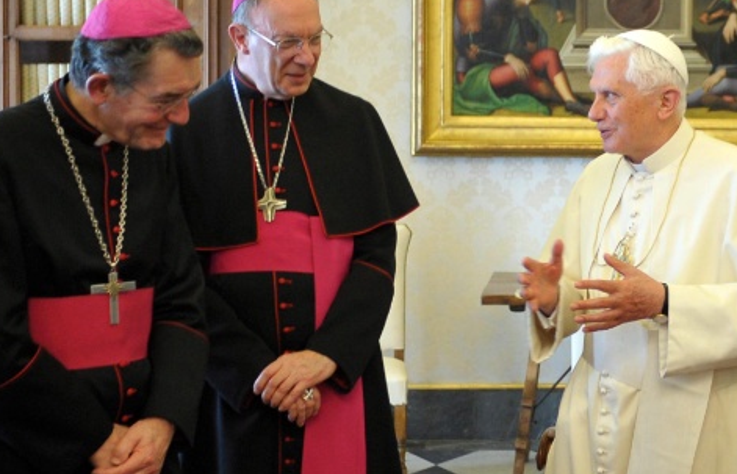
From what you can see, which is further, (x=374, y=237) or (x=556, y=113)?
(x=556, y=113)

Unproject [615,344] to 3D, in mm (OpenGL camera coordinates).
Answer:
(658, -287, -3235)

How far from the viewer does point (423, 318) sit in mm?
6129

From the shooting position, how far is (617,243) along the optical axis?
332 centimetres

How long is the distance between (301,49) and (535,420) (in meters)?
3.63

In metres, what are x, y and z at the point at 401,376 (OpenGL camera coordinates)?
(0.14, -0.58, -5.05)

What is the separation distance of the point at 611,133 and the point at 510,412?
3.16 meters

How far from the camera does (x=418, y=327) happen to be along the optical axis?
241 inches

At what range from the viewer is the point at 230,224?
9.87 feet

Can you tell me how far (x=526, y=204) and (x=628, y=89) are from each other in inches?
117

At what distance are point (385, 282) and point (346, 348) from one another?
0.76ft

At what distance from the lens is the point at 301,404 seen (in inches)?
113

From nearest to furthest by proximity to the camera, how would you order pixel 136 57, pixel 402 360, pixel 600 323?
pixel 136 57
pixel 600 323
pixel 402 360

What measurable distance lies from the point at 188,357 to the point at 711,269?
1389mm

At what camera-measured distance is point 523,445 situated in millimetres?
5290

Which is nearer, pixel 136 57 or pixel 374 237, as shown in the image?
pixel 136 57

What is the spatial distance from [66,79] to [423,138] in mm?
3603

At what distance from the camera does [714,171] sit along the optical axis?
3.17 meters

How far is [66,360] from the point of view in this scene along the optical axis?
2384mm

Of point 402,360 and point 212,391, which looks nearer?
point 212,391

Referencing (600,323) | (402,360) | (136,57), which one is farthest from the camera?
(402,360)

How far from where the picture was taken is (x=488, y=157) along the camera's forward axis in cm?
604

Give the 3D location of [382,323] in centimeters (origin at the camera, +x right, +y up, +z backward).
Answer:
(4, -21, -304)
